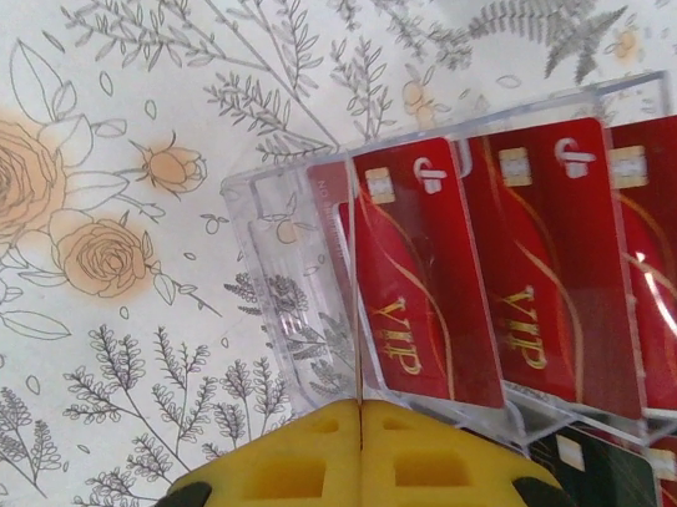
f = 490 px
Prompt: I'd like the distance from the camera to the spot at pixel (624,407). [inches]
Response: 5.3 inches

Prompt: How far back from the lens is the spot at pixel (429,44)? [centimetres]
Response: 19.9 centimetres

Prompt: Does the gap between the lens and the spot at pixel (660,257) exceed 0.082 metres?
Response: yes

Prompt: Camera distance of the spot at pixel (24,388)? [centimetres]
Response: 16.8 centimetres

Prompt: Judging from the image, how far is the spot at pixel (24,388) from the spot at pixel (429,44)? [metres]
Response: 0.199 metres

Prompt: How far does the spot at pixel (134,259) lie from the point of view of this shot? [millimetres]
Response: 173 millimetres

